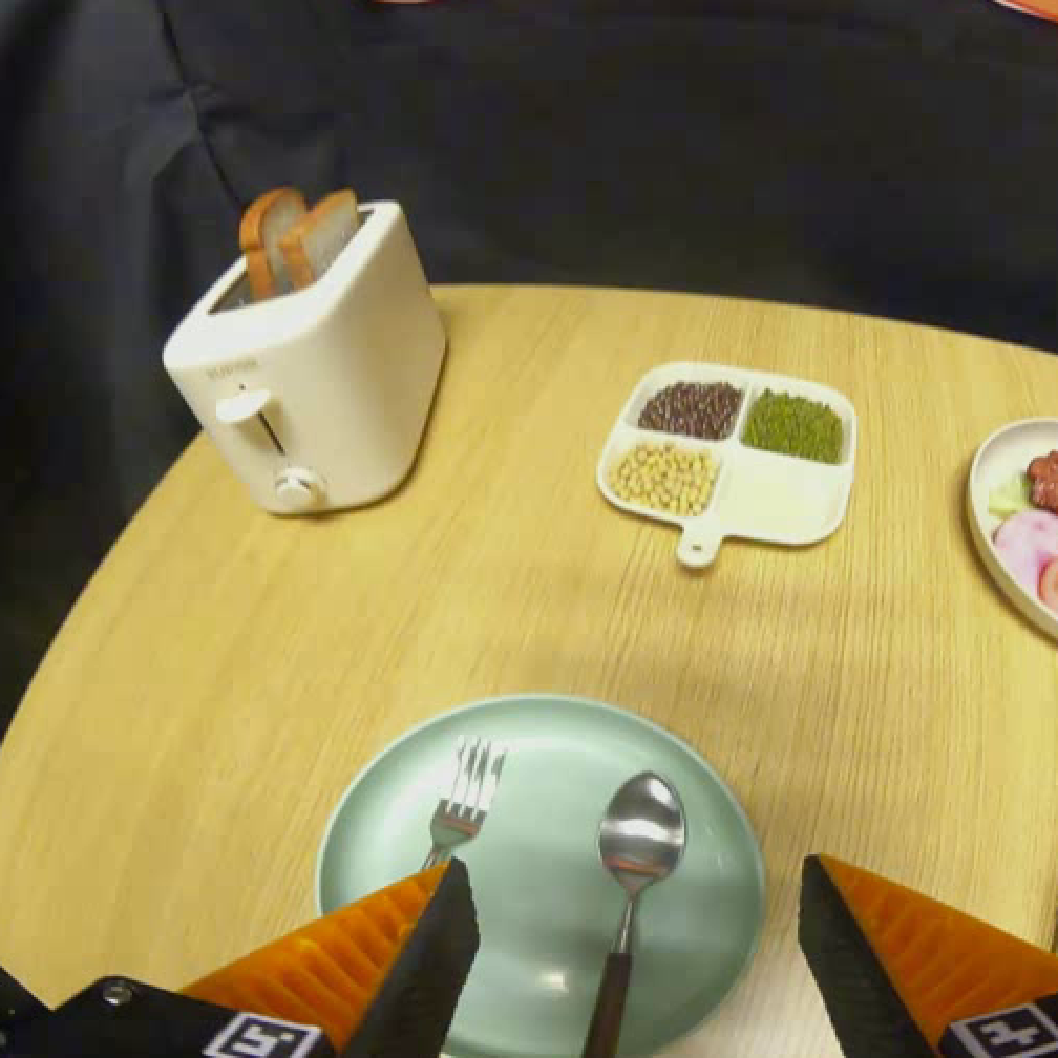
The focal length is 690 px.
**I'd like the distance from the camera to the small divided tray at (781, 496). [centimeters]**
44.1 centimeters.

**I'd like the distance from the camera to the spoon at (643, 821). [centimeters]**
32.3 centimeters.

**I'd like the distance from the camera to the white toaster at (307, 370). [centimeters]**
35.4 centimeters.

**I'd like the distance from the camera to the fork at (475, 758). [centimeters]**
34.6 centimeters.

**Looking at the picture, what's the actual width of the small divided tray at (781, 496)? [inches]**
The small divided tray at (781, 496): about 6.9 inches.

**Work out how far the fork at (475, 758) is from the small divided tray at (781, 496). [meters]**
Just about 0.268 meters.

